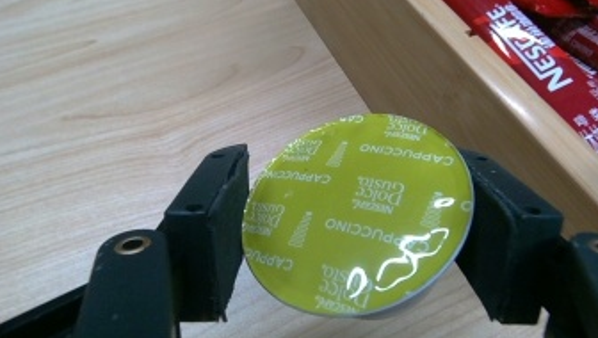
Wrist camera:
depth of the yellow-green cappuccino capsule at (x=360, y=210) Depth: 0.075 m.
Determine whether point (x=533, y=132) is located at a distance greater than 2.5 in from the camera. yes
